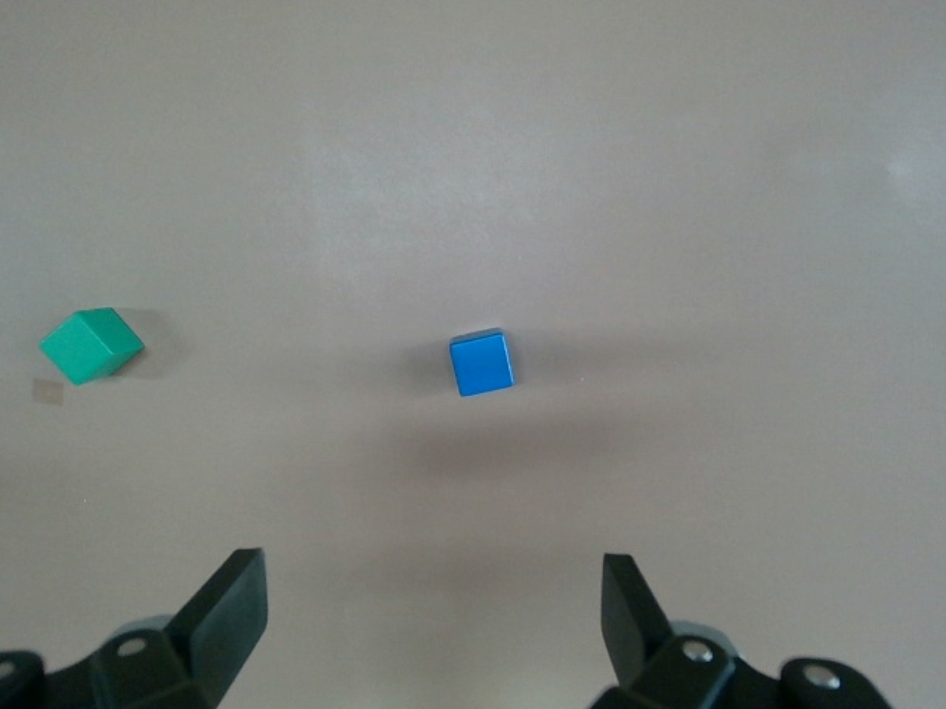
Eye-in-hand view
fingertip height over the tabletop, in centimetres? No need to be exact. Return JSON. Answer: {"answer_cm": 40}
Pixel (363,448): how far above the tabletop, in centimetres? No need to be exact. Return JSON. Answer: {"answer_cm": 0}
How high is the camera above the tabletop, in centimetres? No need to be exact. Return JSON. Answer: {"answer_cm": 55}
